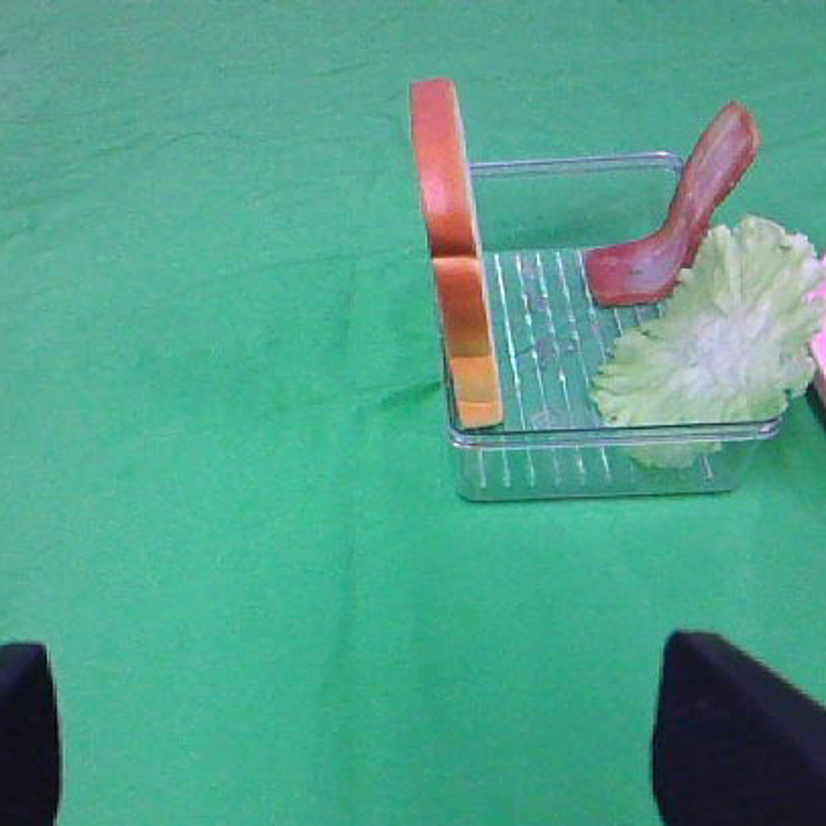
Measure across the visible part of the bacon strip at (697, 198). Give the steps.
Real span ≈ 10.8 cm
Endpoints: (601, 304), (758, 133)
Span in pixels = √((758 − 601)² + (304 − 133)²) = 232 px
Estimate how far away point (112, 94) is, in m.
0.682
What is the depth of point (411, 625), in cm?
40.6
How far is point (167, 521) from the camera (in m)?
0.446
